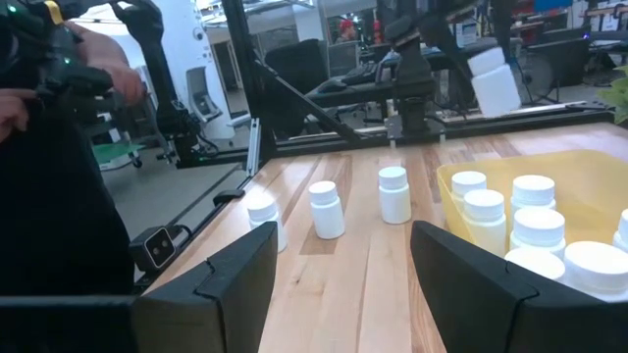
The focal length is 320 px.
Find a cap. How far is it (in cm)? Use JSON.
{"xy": [596, 261], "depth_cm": 21.4}
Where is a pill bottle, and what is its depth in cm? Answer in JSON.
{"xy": [485, 217], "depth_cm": 31.1}
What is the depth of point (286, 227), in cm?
47.9
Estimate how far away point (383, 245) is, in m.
0.393
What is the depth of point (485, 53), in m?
0.339
